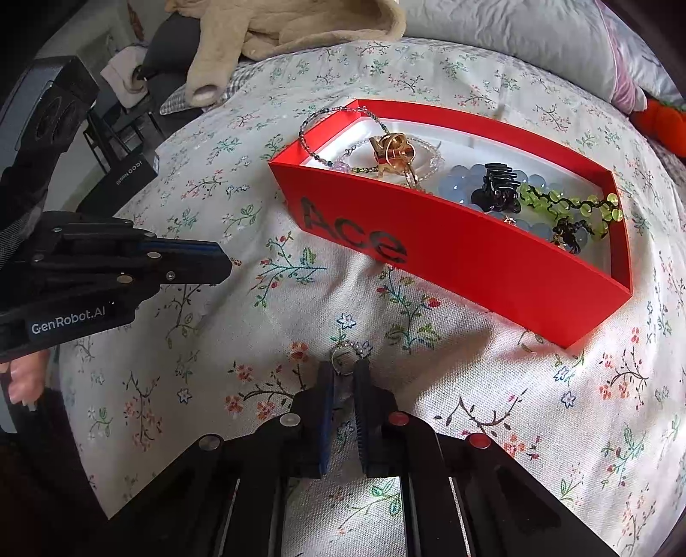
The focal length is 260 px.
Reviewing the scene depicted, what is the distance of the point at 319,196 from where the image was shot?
0.127 meters

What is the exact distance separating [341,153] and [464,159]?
0.247 feet

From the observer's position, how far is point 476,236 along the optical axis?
0.087m

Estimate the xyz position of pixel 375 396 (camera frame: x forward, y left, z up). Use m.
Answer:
(0.094, -0.012, -0.035)

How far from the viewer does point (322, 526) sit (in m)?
0.076

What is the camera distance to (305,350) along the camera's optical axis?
13.2 centimetres

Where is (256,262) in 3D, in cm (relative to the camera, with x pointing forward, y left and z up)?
(16.2, 5.6, 2.5)

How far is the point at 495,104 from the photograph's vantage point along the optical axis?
8.99 inches

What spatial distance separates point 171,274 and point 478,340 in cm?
14.3

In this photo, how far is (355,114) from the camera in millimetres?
151

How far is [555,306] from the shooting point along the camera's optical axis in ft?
0.273

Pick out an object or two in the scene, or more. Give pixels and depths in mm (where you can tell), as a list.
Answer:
- green bead bracelet [570,205]
- gold hair clip [392,150]: 117 mm
- black carton [128,175]
- beige blanket [274,30]
- small silver beaded ring [345,355]

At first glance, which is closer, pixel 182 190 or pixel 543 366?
pixel 543 366

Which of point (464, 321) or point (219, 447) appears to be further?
point (464, 321)

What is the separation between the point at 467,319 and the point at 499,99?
34.0 cm

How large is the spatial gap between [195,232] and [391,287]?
163mm

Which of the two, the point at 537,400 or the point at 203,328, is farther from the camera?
the point at 203,328

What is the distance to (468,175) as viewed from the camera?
0.108 meters
